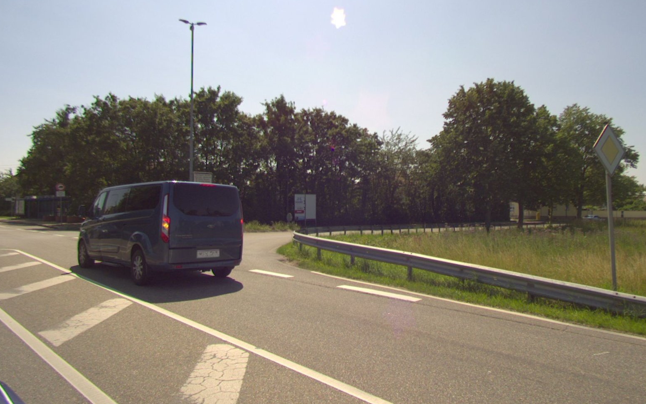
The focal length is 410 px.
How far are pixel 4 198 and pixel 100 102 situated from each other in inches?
2365

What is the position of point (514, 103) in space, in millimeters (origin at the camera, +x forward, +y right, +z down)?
(36352, 17081, -8550)

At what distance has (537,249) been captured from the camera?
65.7ft

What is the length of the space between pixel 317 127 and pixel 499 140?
18.5 metres

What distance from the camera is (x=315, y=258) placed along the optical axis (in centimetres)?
1210

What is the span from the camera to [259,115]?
4063cm

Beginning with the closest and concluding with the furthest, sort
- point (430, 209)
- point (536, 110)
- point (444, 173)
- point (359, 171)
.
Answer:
1. point (444, 173)
2. point (536, 110)
3. point (359, 171)
4. point (430, 209)

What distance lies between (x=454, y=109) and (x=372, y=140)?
15.0m

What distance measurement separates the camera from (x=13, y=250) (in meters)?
15.0

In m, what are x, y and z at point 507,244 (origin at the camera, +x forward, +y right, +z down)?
(20.63, 9.30, 2.10)

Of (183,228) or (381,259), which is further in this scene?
(381,259)

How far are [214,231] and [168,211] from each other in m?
1.09

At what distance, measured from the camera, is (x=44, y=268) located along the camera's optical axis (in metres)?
10.2

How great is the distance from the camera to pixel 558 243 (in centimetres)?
2213

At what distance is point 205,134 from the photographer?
36.5 m

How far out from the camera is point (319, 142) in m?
41.4

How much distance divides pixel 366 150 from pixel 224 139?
1696cm

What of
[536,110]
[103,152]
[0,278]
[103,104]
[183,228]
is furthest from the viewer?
[536,110]

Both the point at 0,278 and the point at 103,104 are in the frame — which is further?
the point at 103,104

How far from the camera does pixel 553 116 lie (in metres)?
42.9

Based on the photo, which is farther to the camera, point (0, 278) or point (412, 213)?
point (412, 213)

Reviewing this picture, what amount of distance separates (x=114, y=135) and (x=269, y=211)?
101ft

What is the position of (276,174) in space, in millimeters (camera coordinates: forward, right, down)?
(47598, -5314, -3008)
